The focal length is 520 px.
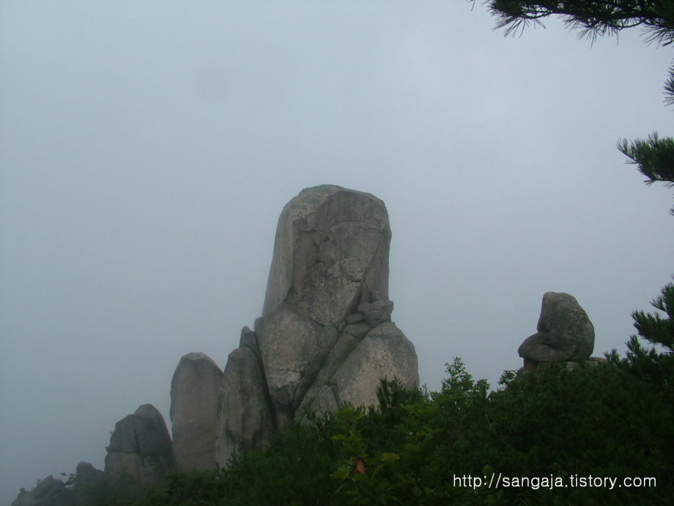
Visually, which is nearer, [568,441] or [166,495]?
[568,441]

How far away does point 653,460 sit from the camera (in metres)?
3.71

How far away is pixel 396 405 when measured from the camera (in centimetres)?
475

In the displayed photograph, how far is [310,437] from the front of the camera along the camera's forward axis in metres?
4.37

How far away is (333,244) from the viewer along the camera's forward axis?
14539mm

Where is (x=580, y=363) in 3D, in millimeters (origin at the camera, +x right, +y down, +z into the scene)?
(4190, 1899, 8945)

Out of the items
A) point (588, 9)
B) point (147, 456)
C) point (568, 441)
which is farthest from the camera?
point (147, 456)

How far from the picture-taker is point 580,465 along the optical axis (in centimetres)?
436

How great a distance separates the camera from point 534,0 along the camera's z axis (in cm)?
612

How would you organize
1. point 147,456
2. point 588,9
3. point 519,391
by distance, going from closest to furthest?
point 588,9 < point 519,391 < point 147,456

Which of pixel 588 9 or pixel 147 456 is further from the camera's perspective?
pixel 147 456

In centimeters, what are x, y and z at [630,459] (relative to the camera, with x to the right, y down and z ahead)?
(227, 159, 401)

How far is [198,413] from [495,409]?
1235 cm

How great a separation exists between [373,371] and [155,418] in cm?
1020

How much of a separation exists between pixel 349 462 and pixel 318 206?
11447 mm

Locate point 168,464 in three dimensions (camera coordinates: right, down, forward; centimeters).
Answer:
(-585, 734, 1800)

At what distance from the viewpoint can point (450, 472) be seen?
4352 mm

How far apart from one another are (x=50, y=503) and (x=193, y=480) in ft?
35.7

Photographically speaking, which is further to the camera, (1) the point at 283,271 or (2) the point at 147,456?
(2) the point at 147,456

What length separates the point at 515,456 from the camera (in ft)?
15.2

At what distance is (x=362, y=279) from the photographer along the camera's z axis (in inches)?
568

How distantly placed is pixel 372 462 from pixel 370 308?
10.7 metres

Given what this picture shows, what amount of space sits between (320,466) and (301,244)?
10.7m
